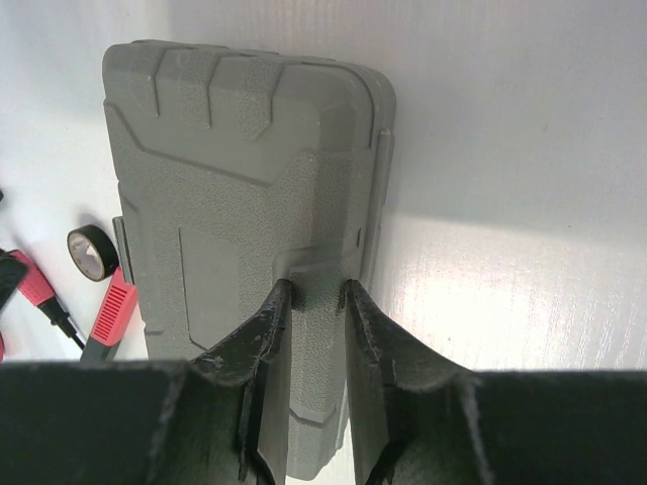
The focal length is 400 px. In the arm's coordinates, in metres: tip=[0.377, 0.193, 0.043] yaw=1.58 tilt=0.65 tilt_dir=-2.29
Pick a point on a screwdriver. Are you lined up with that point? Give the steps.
Screwdriver: at (34, 287)
Where the gripper would land if it went straight down: (321, 286)
Error right in the image ~ -0.327 m
Error up in the image ~ -0.125 m
Image right, in the arm's axes = (cos(yaw), sin(yaw)) = (cos(1.58), sin(1.58)) = (-0.009, 1.000)
Image up, in the arm's axes = (-sin(yaw), cos(yaw)) = (-1.000, -0.009)
Move = error right * image right + error up * image up = -0.327 * (-0.009, 1.000) + (-0.125) * (-1.000, -0.009) = (0.128, -0.326) m
Target = tip + move = (0.377, 0.193) + (0.128, -0.326) = (0.505, -0.133) m
Length of the move = sqrt(0.128**2 + (-0.326)**2) = 0.350 m
Lined up (within 0.02 m)? 0.350 >= 0.02, so no
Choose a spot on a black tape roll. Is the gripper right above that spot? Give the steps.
Black tape roll: at (91, 248)
Where the gripper would land if it went straight down: (321, 286)
Error right in the image ~ -0.220 m
Error up in the image ~ -0.057 m, ignoring height (the point only appears above the landing spot because of the viewpoint)
Image right, in the arm's axes = (cos(yaw), sin(yaw)) = (cos(1.58), sin(1.58)) = (-0.009, 1.000)
Image up, in the arm's axes = (-sin(yaw), cos(yaw)) = (-1.000, -0.009)
Move = error right * image right + error up * image up = -0.220 * (-0.009, 1.000) + (-0.057) * (-1.000, -0.009) = (0.059, -0.219) m
Target = tip + move = (0.377, 0.193) + (0.059, -0.219) = (0.436, -0.026) m
Length of the move = sqrt(0.059**2 + (-0.219)**2) = 0.227 m
Lined up (within 0.02 m)? 0.227 >= 0.02, so no
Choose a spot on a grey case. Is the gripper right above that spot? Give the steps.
Grey case: at (253, 154)
Where the gripper would land if it went straight down: (321, 286)
Error right in the image ~ -0.025 m
Error up in the image ~ 0.048 m
Image right, in the arm's axes = (cos(yaw), sin(yaw)) = (cos(1.58), sin(1.58)) = (-0.009, 1.000)
Image up, in the arm's axes = (-sin(yaw), cos(yaw)) = (-1.000, -0.009)
Move = error right * image right + error up * image up = -0.025 * (-0.009, 1.000) + 0.048 * (-1.000, -0.009) = (-0.048, -0.025) m
Target = tip + move = (0.377, 0.193) + (-0.048, -0.025) = (0.329, 0.168) m
Length of the move = sqrt((-0.048)**2 + (-0.025)**2) = 0.054 m
Lined up (within 0.02 m)? 0.054 >= 0.02, so no
